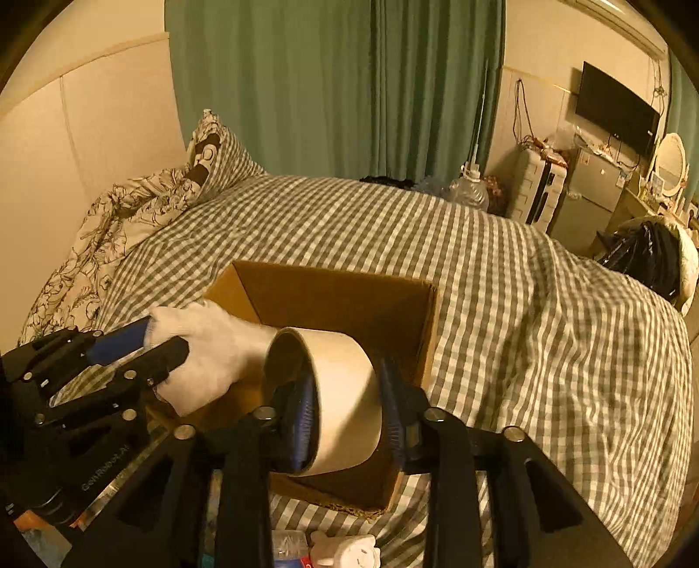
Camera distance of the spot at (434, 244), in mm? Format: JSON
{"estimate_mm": 396}
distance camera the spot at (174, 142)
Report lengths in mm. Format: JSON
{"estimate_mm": 564}
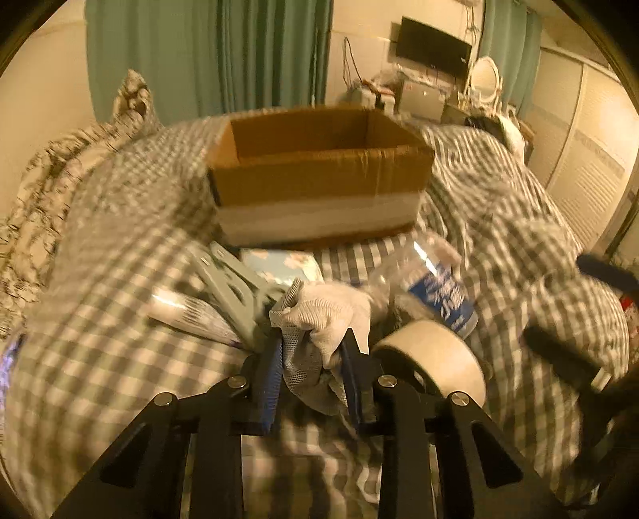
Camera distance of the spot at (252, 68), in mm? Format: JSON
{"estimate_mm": 1287}
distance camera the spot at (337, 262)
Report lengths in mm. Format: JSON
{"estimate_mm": 249}
